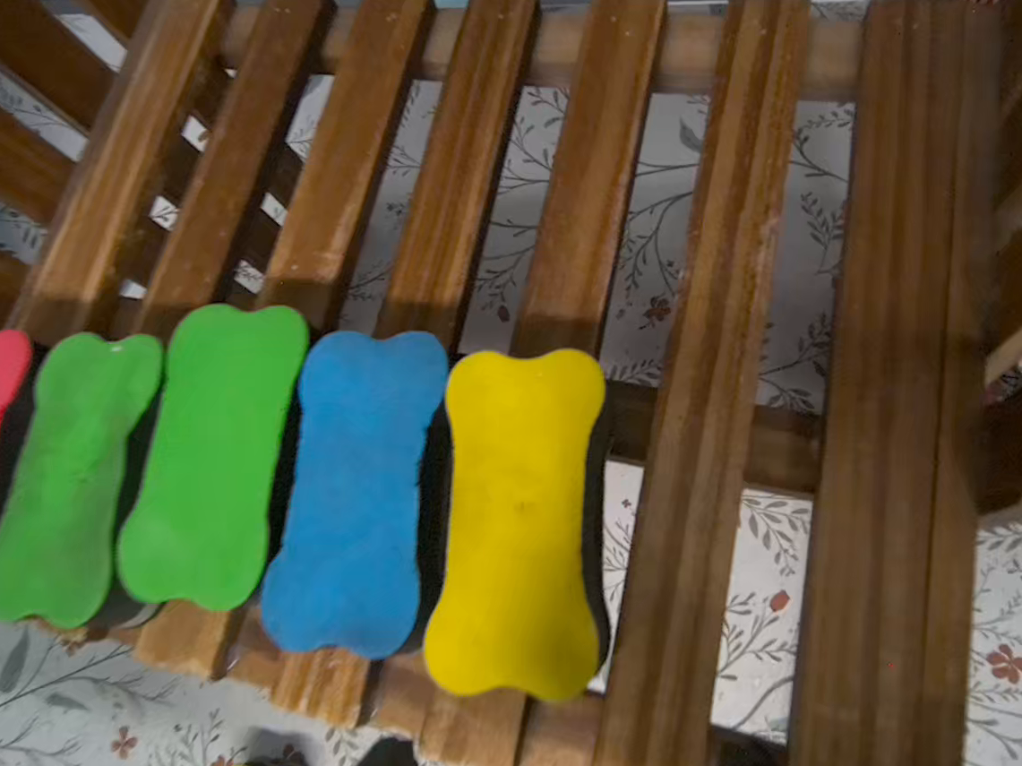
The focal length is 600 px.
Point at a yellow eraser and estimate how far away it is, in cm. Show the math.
Position in the image: (520, 522)
Endpoints: (449, 525), (600, 525)
Size in pixels = 600 − 449 = 151 px
True size ≈ 3.3 cm
Distance = focal length × true size / size in pixels = 600 × 3.3 / 151 = 13.1 cm
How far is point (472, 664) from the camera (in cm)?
12.6
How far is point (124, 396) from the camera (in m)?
0.16
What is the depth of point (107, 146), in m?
0.21
